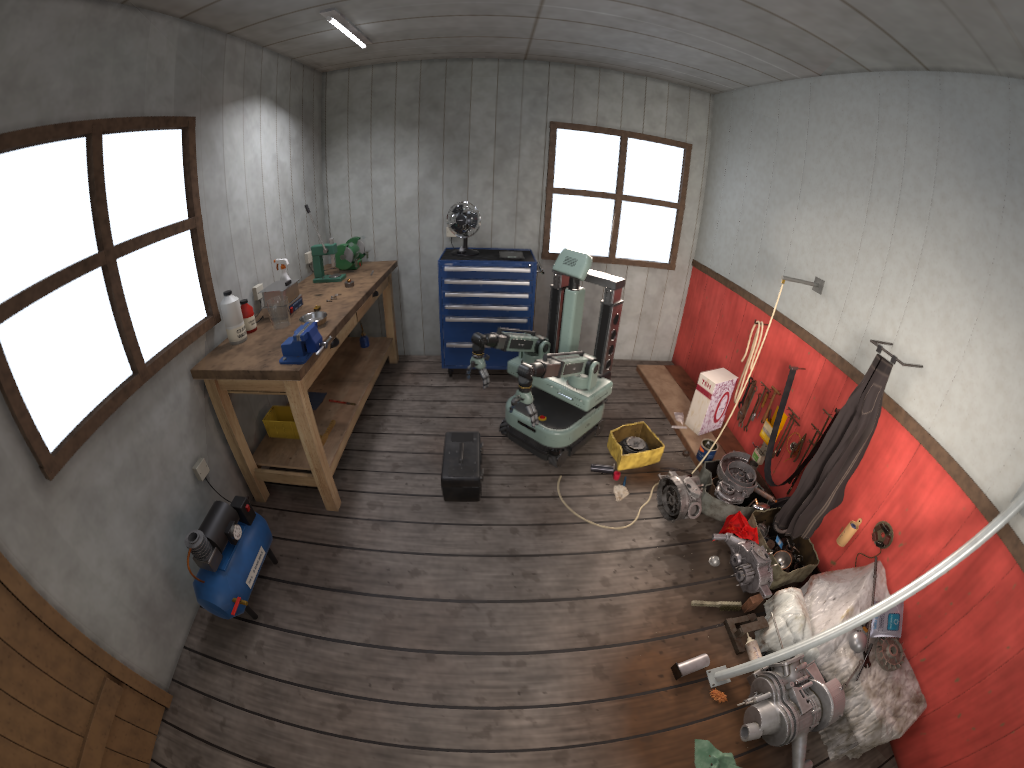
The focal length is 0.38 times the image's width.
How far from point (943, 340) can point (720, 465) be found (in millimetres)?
1395

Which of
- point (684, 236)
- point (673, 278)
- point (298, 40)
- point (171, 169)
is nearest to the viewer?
point (171, 169)

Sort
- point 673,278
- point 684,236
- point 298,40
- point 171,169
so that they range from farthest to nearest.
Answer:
point 673,278
point 684,236
point 298,40
point 171,169

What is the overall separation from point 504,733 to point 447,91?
3666 mm

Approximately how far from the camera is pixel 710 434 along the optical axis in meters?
2.489

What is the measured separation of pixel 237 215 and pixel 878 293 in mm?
3201

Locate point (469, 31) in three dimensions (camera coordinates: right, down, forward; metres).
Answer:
(-0.248, -2.060, 1.625)

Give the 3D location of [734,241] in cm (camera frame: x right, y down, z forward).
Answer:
(161.9, -103.7, 240.4)

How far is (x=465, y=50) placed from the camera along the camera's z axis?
198.3 centimetres

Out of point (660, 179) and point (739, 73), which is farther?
point (660, 179)

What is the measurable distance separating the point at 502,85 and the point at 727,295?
7.496 feet

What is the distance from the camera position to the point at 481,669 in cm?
123.4

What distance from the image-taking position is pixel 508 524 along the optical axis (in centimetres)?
189.6

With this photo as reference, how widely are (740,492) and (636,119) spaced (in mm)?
2717

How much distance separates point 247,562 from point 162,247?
1358 millimetres

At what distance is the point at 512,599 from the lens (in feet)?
5.004

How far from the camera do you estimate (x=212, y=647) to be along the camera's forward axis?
42.07 inches

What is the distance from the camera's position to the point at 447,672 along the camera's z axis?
1.212 meters

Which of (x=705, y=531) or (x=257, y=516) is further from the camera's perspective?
(x=705, y=531)

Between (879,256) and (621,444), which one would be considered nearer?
(879,256)

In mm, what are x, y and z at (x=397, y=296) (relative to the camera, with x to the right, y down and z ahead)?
(-960, -734, 3135)

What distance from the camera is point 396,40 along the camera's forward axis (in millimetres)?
1684

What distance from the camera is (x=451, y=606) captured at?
1.477 m
